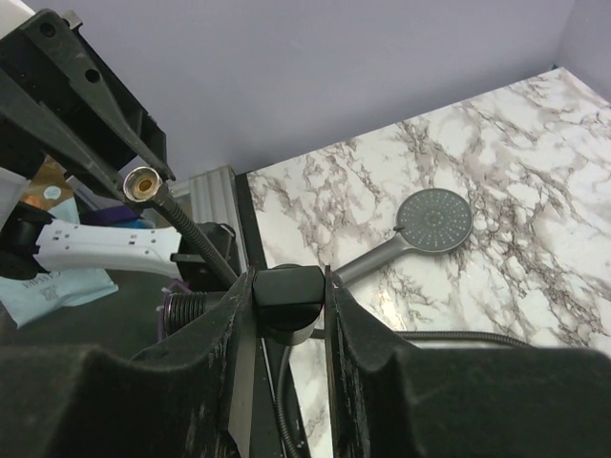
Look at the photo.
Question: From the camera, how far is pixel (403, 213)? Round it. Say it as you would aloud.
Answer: Twenty-five inches

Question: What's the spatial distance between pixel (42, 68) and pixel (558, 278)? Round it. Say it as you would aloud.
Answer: Twenty-five inches

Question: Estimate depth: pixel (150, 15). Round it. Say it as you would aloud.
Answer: Twenty-two inches

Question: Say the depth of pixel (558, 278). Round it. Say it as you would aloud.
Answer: Twenty-one inches

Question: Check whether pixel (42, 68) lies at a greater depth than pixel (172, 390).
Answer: Yes

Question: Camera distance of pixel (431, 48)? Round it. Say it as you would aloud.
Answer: Twenty-eight inches

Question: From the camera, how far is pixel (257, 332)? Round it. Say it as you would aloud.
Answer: Five inches

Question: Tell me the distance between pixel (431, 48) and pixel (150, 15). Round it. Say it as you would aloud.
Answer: Twenty inches

